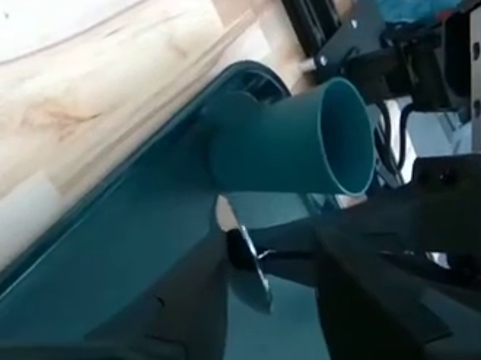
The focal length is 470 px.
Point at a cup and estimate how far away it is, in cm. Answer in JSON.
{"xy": [290, 146], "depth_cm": 31.3}
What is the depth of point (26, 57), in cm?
27.2
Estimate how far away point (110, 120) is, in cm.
31.2
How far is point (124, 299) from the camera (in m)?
0.30
